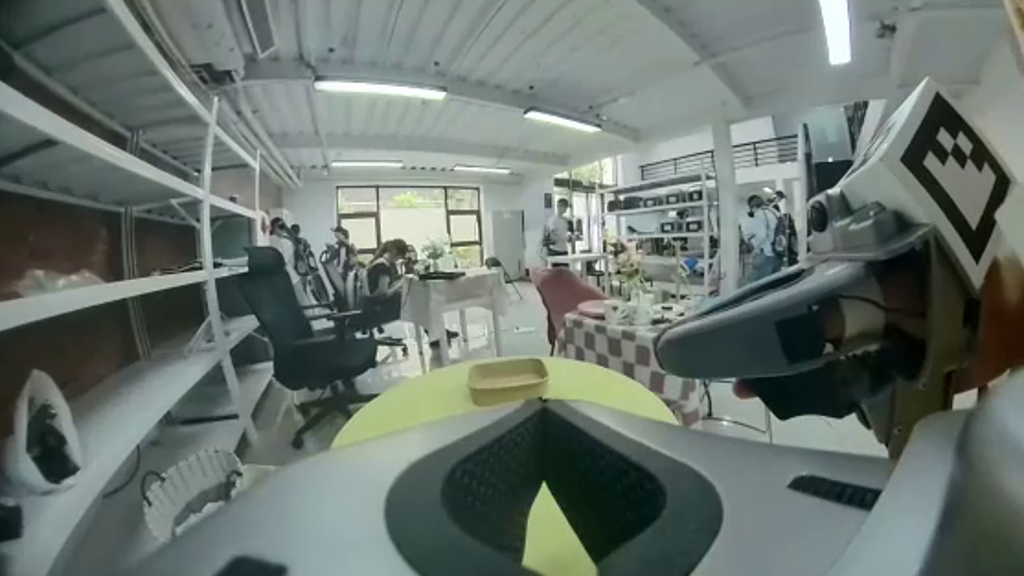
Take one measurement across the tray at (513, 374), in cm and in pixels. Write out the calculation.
Physical size ≈ 17.3 cm
Opposite edges: (469, 387), (546, 374)
Size in the image = sqrt((546 - 469)^2 + (387 - 374)^2) = 78 px
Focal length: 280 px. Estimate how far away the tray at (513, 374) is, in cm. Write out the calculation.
Depth = focal length * physical size / size in the image = 280 * 17.3 / 78 = 62.1 cm
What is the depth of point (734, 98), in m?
2.801
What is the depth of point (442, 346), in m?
2.054
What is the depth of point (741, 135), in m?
4.289
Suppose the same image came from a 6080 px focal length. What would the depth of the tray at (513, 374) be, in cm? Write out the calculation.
Depth = focal length * physical size / size in the image = 6080 * 17.3 / 78 = 1348.5 cm
